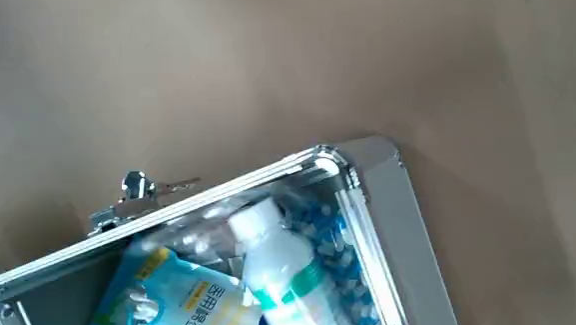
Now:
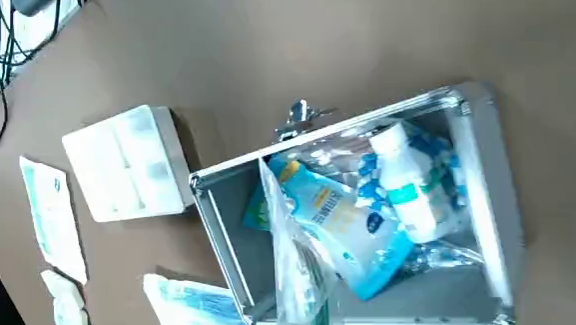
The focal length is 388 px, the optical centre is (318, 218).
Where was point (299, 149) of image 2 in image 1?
[162, 233]
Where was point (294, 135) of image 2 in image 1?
[117, 223]
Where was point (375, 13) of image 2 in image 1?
[250, 58]
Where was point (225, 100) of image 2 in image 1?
[75, 170]
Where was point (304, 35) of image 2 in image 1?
[167, 87]
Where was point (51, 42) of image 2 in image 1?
out of view
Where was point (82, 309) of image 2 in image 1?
out of view
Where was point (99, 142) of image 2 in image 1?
out of view
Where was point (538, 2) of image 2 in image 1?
[441, 41]
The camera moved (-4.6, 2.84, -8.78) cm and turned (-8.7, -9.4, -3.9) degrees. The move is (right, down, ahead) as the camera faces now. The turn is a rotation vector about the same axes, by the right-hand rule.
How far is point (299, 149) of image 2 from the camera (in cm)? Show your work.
Match in image 1: (162, 233)
Lens distortion: small
Corrected for the turn = (162, 233) rotated by (8.7, 9.4, 3.9) degrees = (232, 166)
Shift in x = 232 - 299 = -67 px
Pixels from centre = 232 - 318 = -86 px
Depth = (focal length * move right - pixels from centre * move ahead) / shift = (388 * (-4.6) - (-86) * (-8.78)) / (-67) = (-1784.8 - 755.08) / (-67) = -2539.88 / (-67) = 37.9 cm
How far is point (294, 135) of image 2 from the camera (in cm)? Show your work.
Match in image 1: (117, 223)
Lens distortion: small
Corrected for the turn = (117, 223) rotated by (8.7, 9.4, 3.9) degrees = (192, 154)
Shift in x = 192 - 294 = -102 px
Pixels from centre = 192 - 318 = -126 px
Depth = (focal length * move right - pixels from centre * move ahead) / shift = (388 * (-4.6) - (-126) * (-8.78)) / (-102) = (-1784.8 - 1106.28) / (-102) = -2891.08 / (-102) = 28.3 cm
